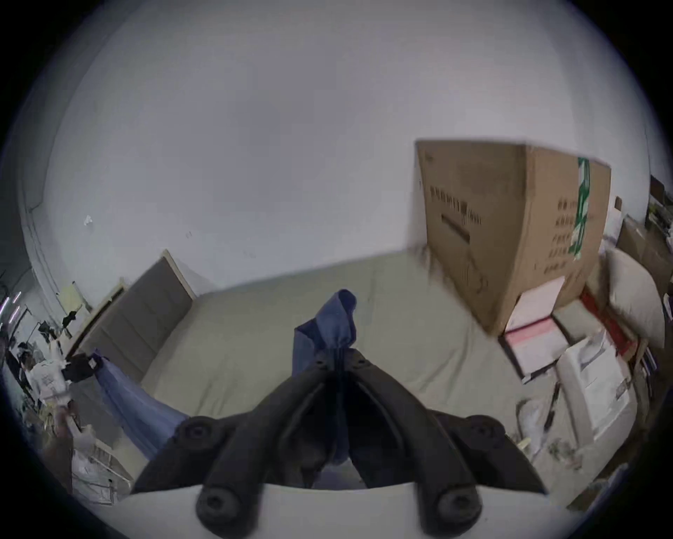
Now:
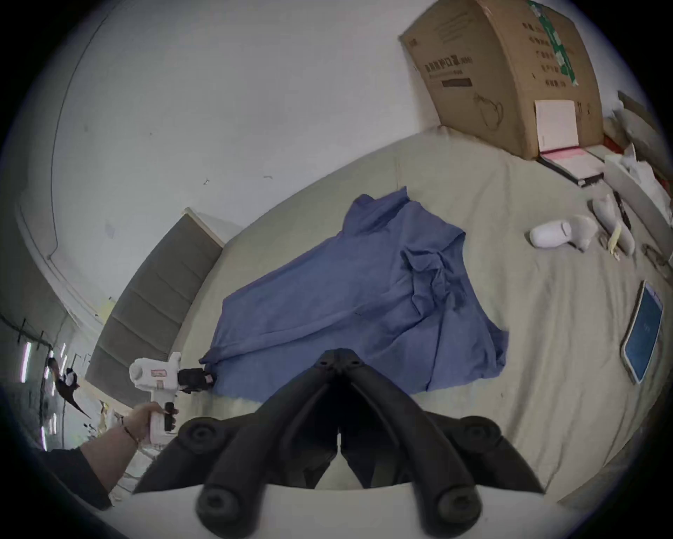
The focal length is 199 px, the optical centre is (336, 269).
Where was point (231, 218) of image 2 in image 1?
[206, 275]
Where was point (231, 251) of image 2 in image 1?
[201, 314]
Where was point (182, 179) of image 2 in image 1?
[167, 220]
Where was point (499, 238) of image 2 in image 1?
hidden
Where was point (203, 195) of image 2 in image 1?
[184, 245]
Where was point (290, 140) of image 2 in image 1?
[278, 226]
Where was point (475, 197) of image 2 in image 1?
[421, 382]
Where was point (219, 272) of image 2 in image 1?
[186, 335]
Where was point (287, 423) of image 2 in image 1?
on the gripper
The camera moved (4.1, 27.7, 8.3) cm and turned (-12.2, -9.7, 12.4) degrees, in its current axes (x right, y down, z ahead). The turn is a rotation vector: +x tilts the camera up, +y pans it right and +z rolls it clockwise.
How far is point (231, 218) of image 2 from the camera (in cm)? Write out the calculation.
Same point in image 1: (206, 275)
Lens distortion: too large to triangulate
Depth ≈ 113.6 cm
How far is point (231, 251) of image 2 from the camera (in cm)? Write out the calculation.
Same point in image 1: (201, 314)
Lens distortion: too large to triangulate
Depth ≈ 100.3 cm
